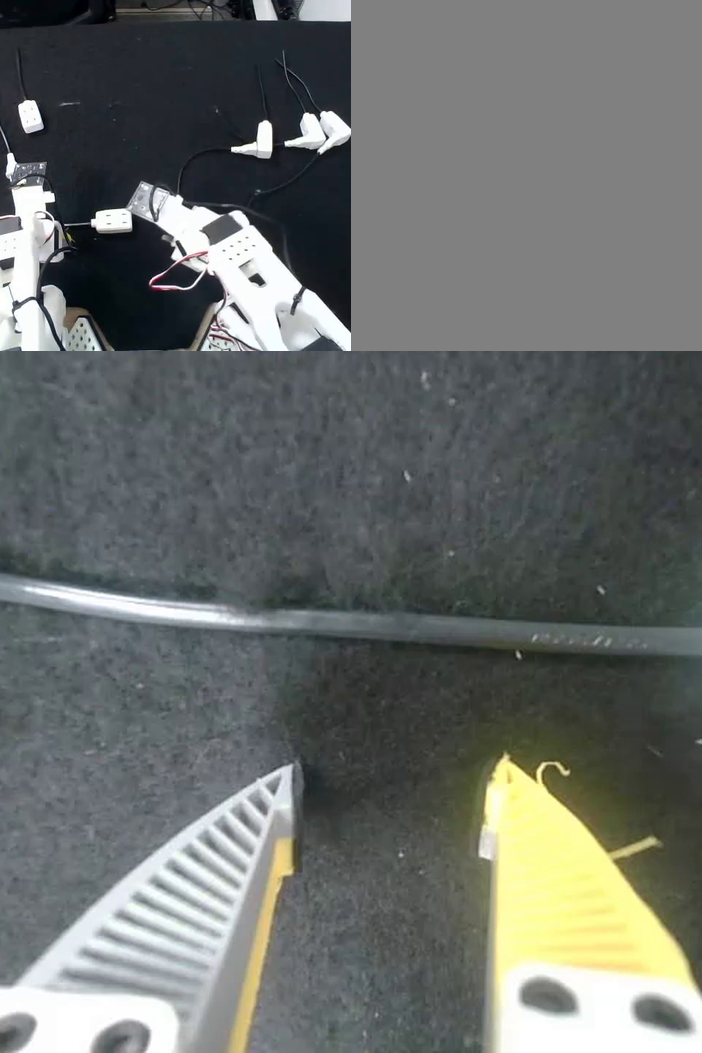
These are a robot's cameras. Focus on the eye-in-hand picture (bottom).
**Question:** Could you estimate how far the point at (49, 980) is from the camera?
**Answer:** 0.078 m or so.

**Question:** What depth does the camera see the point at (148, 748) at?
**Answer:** It's roughly 0.120 m from the lens.

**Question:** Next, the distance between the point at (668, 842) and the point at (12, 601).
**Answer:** 0.124 m

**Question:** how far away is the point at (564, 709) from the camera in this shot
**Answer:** 0.117 m from the camera.

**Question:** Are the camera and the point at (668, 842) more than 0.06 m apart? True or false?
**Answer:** True

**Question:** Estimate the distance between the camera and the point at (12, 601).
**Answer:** Looks like 0.111 m.

